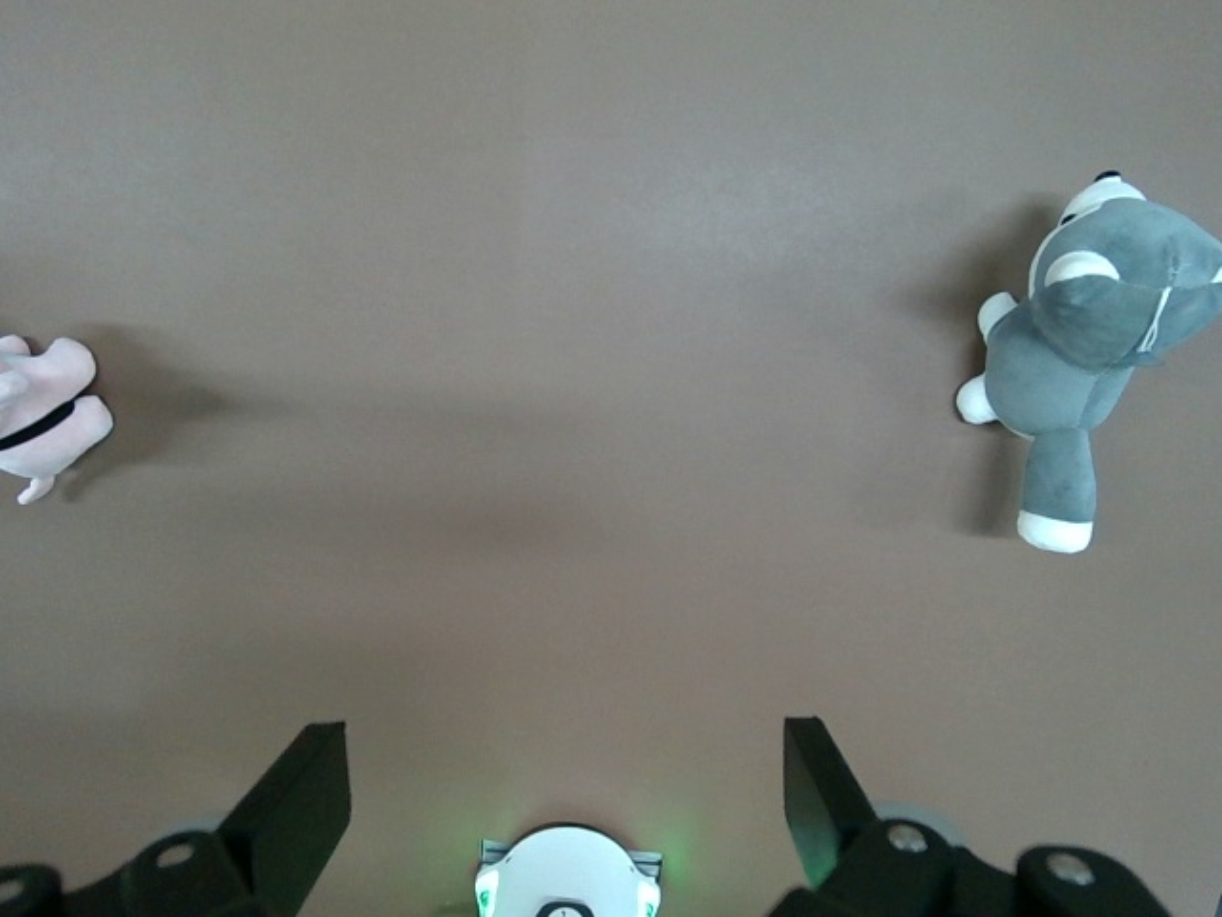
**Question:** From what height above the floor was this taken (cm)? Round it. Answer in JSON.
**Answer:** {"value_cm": 64}

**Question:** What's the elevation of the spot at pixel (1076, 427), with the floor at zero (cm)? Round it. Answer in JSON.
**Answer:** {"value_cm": 8}

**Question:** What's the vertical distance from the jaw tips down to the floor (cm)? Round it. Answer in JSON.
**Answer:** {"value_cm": 50}

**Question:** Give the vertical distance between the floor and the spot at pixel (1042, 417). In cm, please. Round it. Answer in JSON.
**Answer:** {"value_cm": 7}

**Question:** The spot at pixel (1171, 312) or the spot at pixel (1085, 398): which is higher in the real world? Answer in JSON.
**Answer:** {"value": "spot at pixel (1171, 312)"}

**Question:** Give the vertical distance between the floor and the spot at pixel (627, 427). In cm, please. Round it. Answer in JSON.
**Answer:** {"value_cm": 0}

